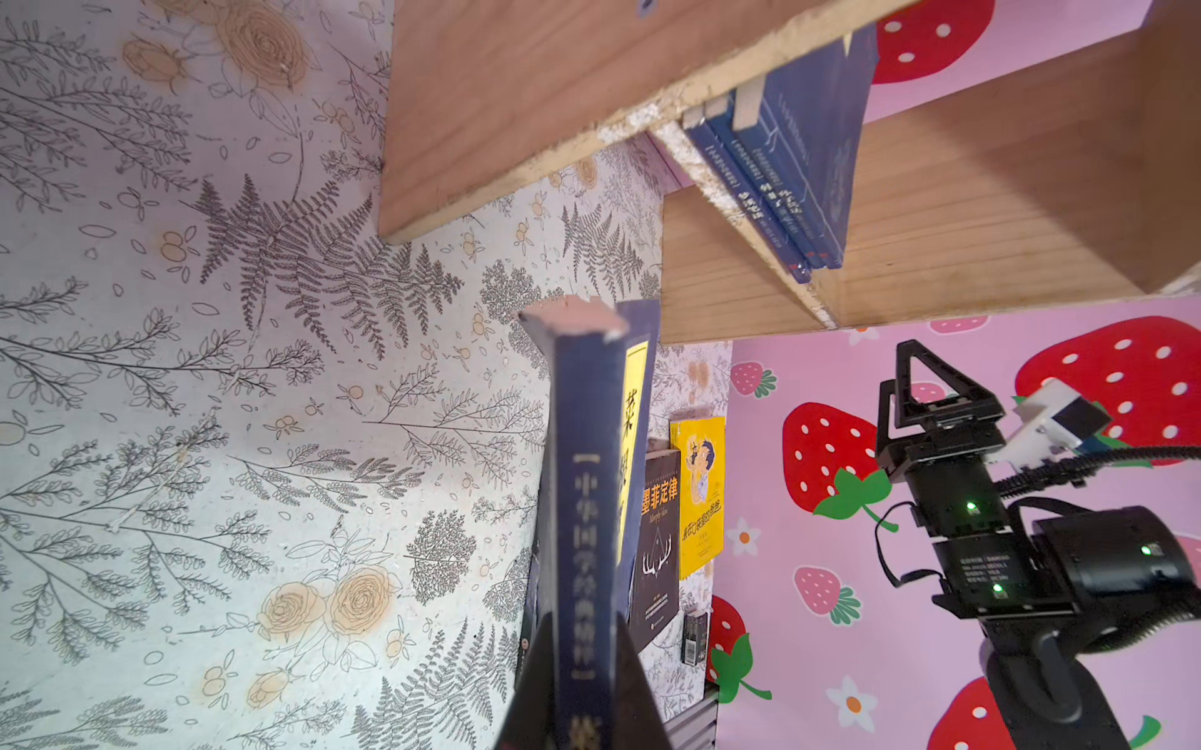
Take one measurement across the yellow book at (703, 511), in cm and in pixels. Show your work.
Real size ≈ 20.6 cm
Opposite edges: (697, 420), (707, 562)
Size in pixels = sqrt((707 - 697)^2 + (562 - 420)^2) = 142 px
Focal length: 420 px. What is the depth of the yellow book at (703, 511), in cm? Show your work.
Depth = focal length * real size / size in pixels = 420 * 20.6 / 142 = 60.9 cm
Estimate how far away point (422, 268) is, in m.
0.305
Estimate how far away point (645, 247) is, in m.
0.545
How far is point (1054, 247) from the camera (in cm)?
36.2
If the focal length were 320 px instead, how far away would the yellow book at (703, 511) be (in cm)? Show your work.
Depth = focal length * real size / size in pixels = 320 * 20.6 / 142 = 46.4 cm
